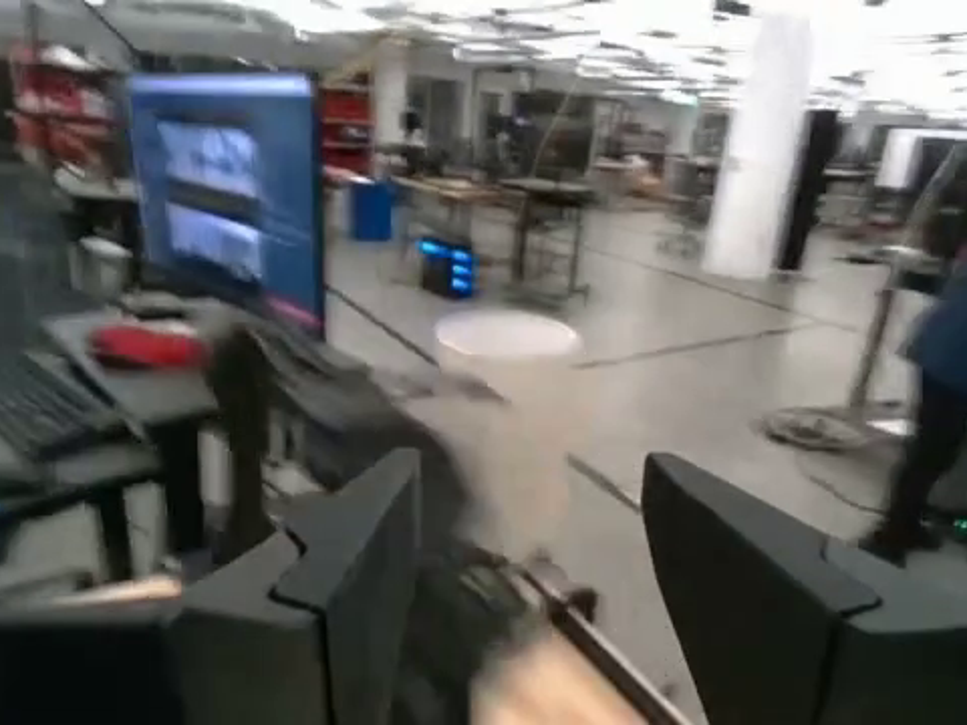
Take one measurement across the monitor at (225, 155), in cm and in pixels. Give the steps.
Real size ≈ 40.4 cm
Endpoints: (223, 75), (229, 302)
Size in pixels = √((229 − 223)² + (302 − 75)²) = 227 px
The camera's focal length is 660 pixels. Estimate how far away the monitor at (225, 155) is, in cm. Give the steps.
Distance = focal length × real size / size in pixels = 660 × 40.4 / 227 = 117.5 cm
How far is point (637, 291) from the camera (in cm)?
591.1
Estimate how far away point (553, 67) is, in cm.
571.7
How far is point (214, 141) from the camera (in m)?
1.15
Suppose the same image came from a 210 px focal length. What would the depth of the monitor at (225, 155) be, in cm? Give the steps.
Distance = focal length × real size / size in pixels = 210 × 40.4 / 227 = 37.4 cm
